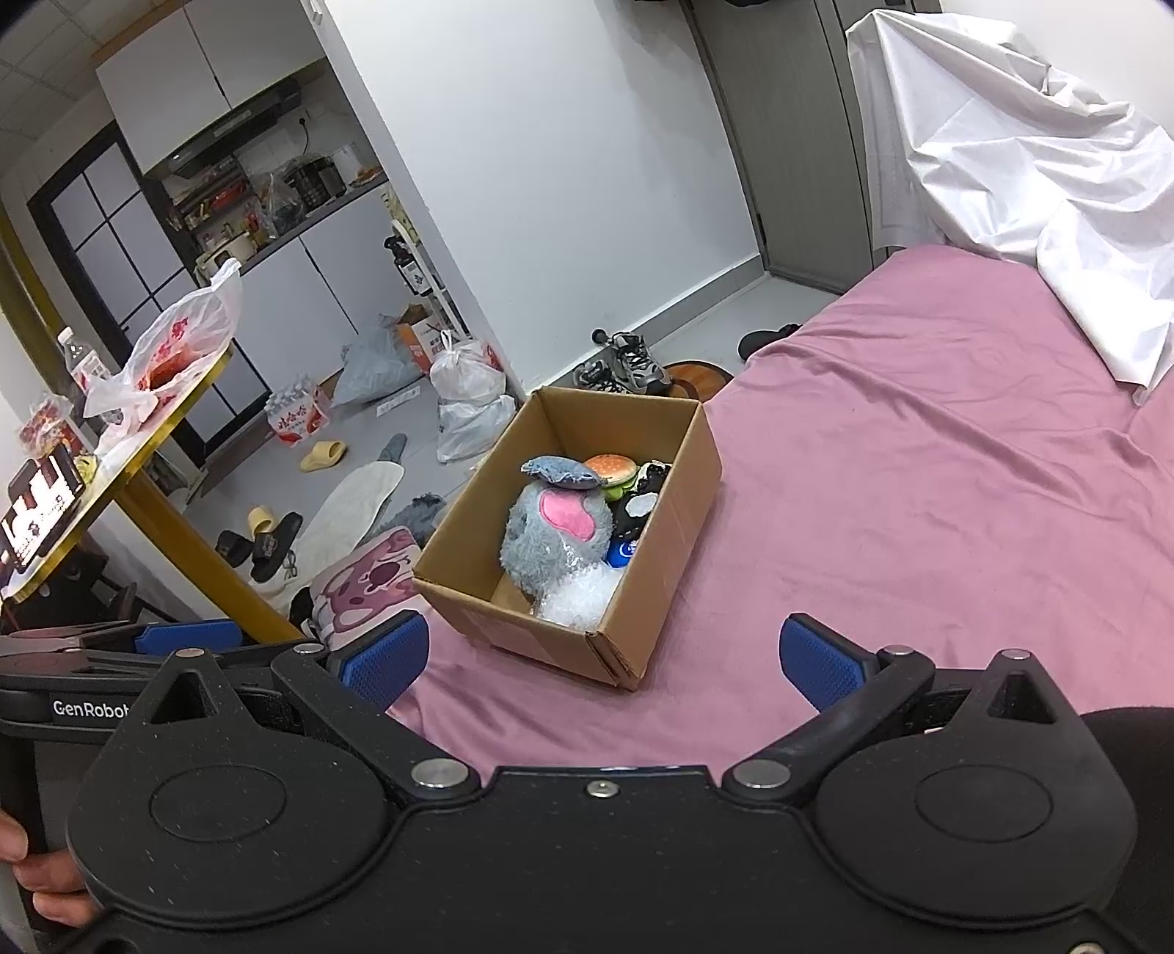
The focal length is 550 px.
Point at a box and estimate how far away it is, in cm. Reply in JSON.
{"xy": [661, 528], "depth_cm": 33.8}
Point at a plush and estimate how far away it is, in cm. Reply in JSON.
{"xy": [553, 539], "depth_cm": 37.1}
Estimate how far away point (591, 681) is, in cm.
36.5
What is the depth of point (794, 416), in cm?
46.8
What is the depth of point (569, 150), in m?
1.17
